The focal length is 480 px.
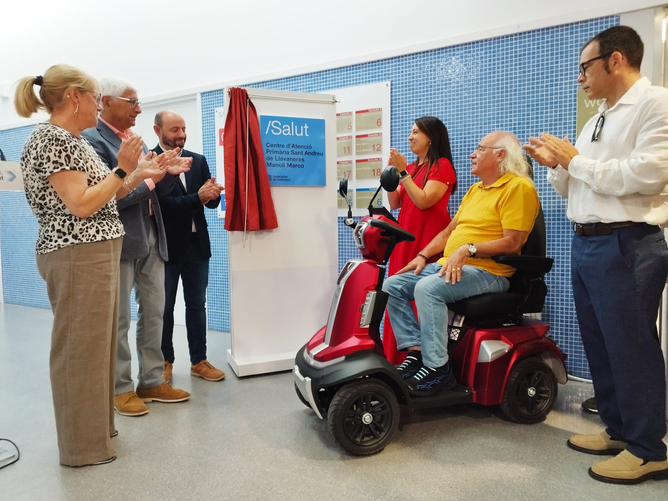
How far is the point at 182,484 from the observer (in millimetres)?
1813

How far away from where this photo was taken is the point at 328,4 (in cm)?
360

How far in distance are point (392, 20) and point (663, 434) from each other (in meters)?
2.90

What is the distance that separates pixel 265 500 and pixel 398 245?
159 centimetres

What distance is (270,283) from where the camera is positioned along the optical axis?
308cm

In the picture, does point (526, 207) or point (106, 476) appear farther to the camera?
point (526, 207)

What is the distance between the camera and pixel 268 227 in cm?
296

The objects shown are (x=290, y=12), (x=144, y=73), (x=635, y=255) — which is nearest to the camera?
(x=635, y=255)

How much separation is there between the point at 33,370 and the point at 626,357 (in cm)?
348

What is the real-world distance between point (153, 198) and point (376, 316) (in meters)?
1.36

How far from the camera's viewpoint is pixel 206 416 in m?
2.46

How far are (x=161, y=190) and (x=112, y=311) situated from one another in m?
0.96

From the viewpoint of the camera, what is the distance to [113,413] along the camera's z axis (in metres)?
2.20

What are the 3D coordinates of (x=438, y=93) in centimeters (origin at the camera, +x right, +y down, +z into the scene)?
(71, -107, 328)

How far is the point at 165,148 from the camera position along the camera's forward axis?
293cm

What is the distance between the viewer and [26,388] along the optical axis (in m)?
2.93

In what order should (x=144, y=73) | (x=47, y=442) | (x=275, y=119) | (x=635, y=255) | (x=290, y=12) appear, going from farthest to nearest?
(x=144, y=73), (x=290, y=12), (x=275, y=119), (x=47, y=442), (x=635, y=255)

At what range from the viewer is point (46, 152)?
1798mm

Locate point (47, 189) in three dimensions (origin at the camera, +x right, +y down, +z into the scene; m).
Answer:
(-1.10, -0.23, 1.86)

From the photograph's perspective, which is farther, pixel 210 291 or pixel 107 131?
pixel 210 291

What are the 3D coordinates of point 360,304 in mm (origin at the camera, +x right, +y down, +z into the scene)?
(117, 238, 2137)

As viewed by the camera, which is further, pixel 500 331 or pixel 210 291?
pixel 210 291

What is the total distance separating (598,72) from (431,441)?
1.65 m
